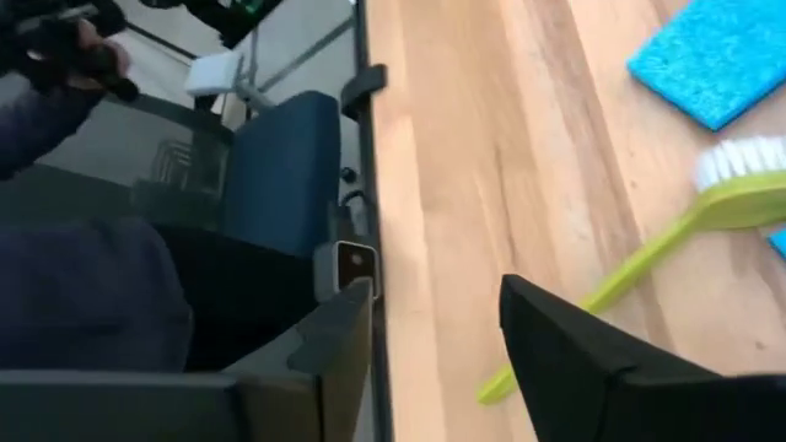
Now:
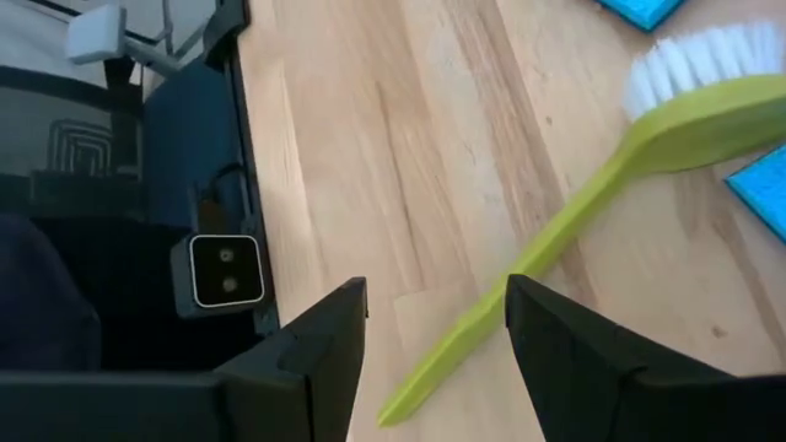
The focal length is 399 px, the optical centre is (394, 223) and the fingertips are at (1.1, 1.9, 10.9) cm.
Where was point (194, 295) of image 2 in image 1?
[335, 285]
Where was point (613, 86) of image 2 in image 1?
[685, 167]
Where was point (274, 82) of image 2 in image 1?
[403, 133]
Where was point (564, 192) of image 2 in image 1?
[642, 237]
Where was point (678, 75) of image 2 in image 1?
[735, 165]
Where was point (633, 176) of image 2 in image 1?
[697, 229]
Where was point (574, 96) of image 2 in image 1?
[654, 170]
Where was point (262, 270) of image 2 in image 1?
[378, 277]
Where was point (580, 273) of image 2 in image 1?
[652, 297]
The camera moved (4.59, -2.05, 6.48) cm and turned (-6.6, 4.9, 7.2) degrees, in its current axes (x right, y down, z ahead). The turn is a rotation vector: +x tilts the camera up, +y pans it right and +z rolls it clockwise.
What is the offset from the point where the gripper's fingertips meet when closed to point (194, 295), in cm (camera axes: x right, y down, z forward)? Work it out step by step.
Same point in image 1: (335, 285)
Lens distortion: small
Without the rotation = (335, 285) rotated by (6.6, -4.9, -7.2) degrees = (306, 248)
Shift in x = 306 − 194 = 112 px
Pixels from centre = 306 − 394 = -88 px
Depth = (focal length × move right − pixels from centre × move ahead) ÷ shift = (399 × 4.59 − (-88) × 6.48) ÷ 112 = (1831.41 − (-570.24)) ÷ 112 = 2401.65 ÷ 112 = 21.4 cm
Right of the camera = (x − centre x) × depth ÷ focal length = (194 − 394) × 21.4 ÷ 399 = -10.7 cm
Down from the camera = (y − centre y) × depth ÷ focal length = (295 − 223) × 21.4 ÷ 399 = 3.9 cm
Offset = (right, down, depth) − fingertips = (-10.7, 3.9, 21.4) − (1.1, 1.9, 10.9) = (-11.8, 2.0, 10.5) cm
Between the fingers? no
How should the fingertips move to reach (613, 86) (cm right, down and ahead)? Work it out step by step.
Same point in image 1: (685, 167)
Lens distortion: small, but the shift is too small to rely on once the turn is undone
Depth ≈ 14.4 cm
Right of the camera = (x − centre x) × depth ÷ focal length = (613 − 394) × 14.4 ÷ 399 = 7.9 cm
Down from the camera = (y − centre y) × depth ÷ focal length = (86 − 223) × 14.4 ÷ 399 = -4.9 cm
Offset = (right, down, depth) − fingertips = (7.9, -4.9, 14.4) − (1.1, 1.9, 10.9) = (6.8, -6.8, 3.5) cm
Between the fingers? no
